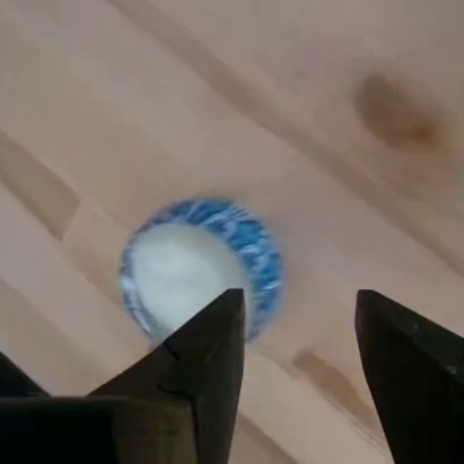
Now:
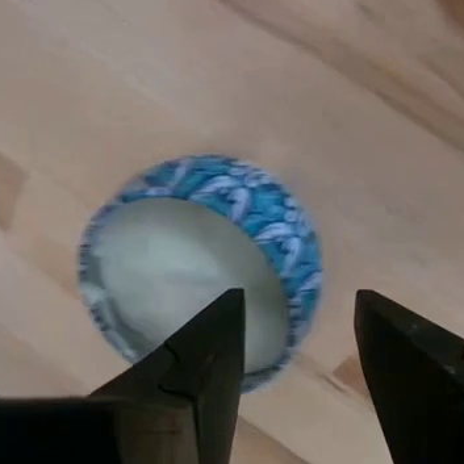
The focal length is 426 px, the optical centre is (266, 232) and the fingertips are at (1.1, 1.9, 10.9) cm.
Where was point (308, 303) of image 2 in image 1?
[269, 298]
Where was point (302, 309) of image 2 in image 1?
[265, 301]
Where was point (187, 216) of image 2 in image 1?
[195, 237]
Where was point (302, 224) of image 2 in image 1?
[268, 246]
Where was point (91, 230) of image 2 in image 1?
[131, 241]
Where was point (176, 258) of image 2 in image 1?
[186, 266]
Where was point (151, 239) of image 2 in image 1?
[171, 251]
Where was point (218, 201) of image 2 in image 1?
[216, 229]
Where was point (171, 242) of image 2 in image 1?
[183, 254]
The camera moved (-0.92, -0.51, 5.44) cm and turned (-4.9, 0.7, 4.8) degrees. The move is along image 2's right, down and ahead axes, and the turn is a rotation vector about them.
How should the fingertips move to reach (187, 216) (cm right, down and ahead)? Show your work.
In image 1: (195, 237)
Lens distortion: small
With the camera's turn undone = (195, 237) rotated by (4.9, -0.7, -4.8) degrees = (189, 207)
Parallax in y = 207 − 216 = -9 px, too small to triangulate
Depth ≈ 9.4 cm
Right of the camera = (x − centre x) × depth ÷ focal length = (187 − 266) × 9.4 ÷ 426 = -1.7 cm
Down from the camera = (y − centre y) × depth ÷ focal length = (216 − 232) × 9.4 ÷ 426 = -0.4 cm
Offset = (right, down, depth) − fingertips = (-1.7, -0.4, 9.4) − (1.1, 1.9, 10.9) = (-2.8, -2.3, -1.5) cm
Between the fingers? no
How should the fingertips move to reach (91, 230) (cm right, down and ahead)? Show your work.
In image 1: (131, 241)
Lens distortion: small
With the camera's turn undone = (131, 241) rotated by (4.9, -0.7, -4.8) degrees = (125, 216)
Parallax in x = 125 − 91 = 34 px
Pixels from centre = 125 − 266 = -141 px
Depth = (focal length × move right − pixels from centre × move ahead) ÷ parallax = (426 × (-0.92) − (-141) × 5.44) ÷ 34 = (-391.92 − (-767.04)) ÷ 34 = 375.12 ÷ 34 = 11.0 cm
Right of the camera = (x − centre x) × depth ÷ focal length = (91 − 266) × 11.0 ÷ 426 = -4.5 cm
Down from the camera = (y − centre y) × depth ÷ focal length = (230 − 232) × 11.0 ÷ 426 = -0.1 cm
Offset = (right, down, depth) − fingertips = (-4.5, -0.1, 11.0) − (1.1, 1.9, 10.9) = (-5.6, -2.0, 0.1) cm
Between the fingers? no
